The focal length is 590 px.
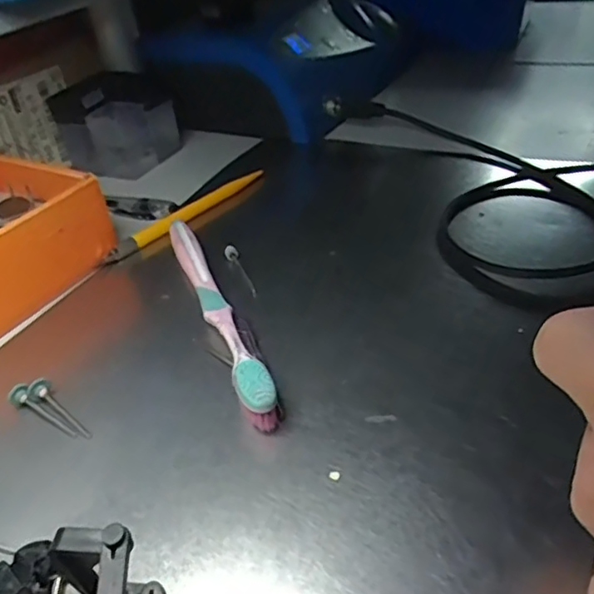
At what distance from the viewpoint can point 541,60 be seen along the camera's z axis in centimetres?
56.7

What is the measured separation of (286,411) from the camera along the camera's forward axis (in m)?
0.241

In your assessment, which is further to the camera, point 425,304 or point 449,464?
point 425,304

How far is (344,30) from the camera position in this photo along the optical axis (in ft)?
1.744

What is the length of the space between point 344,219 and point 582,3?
570 millimetres

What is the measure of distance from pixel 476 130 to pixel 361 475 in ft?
1.484

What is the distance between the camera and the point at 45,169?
364 millimetres

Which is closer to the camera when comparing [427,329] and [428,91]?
[427,329]

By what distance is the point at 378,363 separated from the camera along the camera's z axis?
0.843ft

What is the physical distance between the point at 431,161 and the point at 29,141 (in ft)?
0.995

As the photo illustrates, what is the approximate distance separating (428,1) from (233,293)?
512 mm

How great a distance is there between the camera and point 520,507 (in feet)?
0.650

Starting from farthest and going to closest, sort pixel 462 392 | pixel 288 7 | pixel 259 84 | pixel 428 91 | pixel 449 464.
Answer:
pixel 288 7 → pixel 428 91 → pixel 259 84 → pixel 462 392 → pixel 449 464

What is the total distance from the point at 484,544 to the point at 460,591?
1.8 cm

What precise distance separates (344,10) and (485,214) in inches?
11.75

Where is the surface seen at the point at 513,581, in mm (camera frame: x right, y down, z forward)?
(66, 86, 179)

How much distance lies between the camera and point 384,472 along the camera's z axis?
215 mm

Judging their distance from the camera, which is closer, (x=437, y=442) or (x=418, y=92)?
(x=437, y=442)

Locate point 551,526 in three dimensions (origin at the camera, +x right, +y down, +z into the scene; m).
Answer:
(0.083, 0.074, 0.192)

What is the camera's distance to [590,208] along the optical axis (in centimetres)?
34.2

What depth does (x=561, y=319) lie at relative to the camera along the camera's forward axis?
0.136 m

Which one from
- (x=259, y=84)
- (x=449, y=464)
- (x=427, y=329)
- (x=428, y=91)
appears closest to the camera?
(x=449, y=464)

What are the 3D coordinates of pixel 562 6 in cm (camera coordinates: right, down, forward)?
(35.7, -39.0, 79.4)
